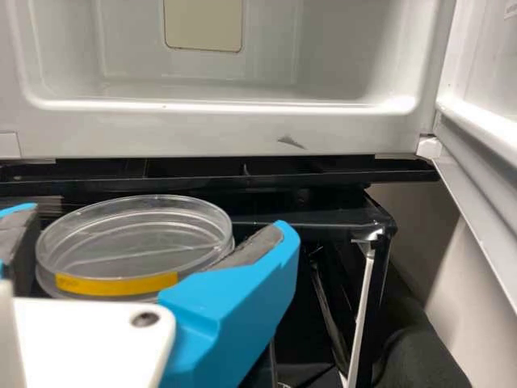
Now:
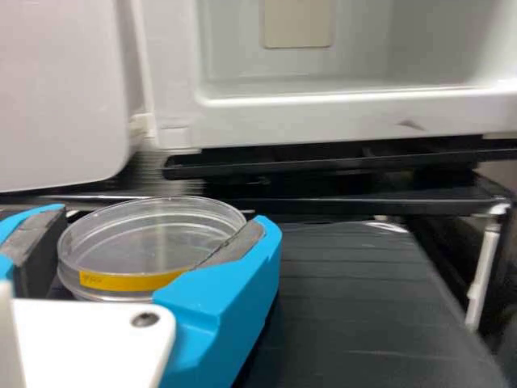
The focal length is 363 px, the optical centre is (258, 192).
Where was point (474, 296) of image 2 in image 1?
[356, 325]
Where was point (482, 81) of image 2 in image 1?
[372, 99]
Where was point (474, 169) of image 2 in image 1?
[366, 190]
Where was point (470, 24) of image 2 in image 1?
[365, 39]
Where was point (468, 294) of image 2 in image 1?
[353, 322]
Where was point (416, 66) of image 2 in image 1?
[320, 79]
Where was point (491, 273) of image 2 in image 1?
[371, 302]
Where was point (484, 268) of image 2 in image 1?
[364, 297]
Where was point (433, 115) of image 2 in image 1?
[313, 133]
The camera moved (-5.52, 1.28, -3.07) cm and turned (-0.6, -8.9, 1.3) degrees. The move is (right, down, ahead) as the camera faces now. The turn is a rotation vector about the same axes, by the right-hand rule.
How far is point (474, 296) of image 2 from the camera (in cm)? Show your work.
Same point in image 1: (356, 325)
Lens distortion: small
Without the rotation = (356, 325) rotated by (0.6, 8.9, -1.3) degrees = (422, 325)
Shift in x = 422 - 474 = -52 px
Pixels from centre = 422 - 258 = 164 px
Depth = (focal length * move right - pixels from centre * move ahead) / shift = (363 * (-5.52) - 164 * (-3.07)) / (-52) = (-2003.76 - (-503.48)) / (-52) = -1500.28 / (-52) = 28.9 cm
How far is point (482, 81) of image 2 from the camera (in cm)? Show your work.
Same point in image 1: (372, 99)
Lens distortion: small
Without the rotation = (372, 99) rotated by (0.6, 8.9, -1.3) degrees = (436, 85)
Shift in x = 436 - 482 = -46 px
Pixels from centre = 436 - 258 = 178 px
Depth = (focal length * move right - pixels from centre * move ahead) / shift = (363 * (-5.52) - 178 * (-3.07)) / (-46) = (-2003.76 - (-546.46)) / (-46) = -1457.3 / (-46) = 31.7 cm
